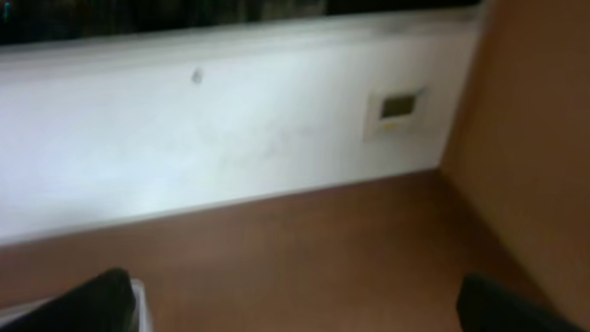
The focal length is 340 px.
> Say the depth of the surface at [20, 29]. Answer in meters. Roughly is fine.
0.55 meters
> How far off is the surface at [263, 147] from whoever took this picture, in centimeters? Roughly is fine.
75 centimeters
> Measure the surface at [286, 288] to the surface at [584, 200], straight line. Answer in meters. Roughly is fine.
0.54 meters
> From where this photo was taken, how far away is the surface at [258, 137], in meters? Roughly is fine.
0.73 meters
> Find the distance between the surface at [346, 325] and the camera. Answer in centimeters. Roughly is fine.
60 centimeters
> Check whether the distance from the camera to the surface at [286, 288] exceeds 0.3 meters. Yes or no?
yes
